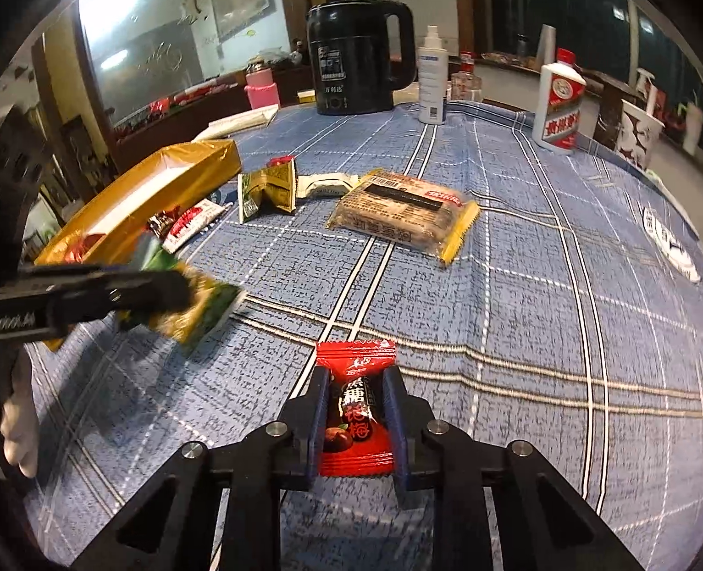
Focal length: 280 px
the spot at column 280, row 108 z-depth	590 millimetres.
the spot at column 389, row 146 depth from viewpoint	318 millimetres.
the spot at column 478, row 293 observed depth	156 millimetres.
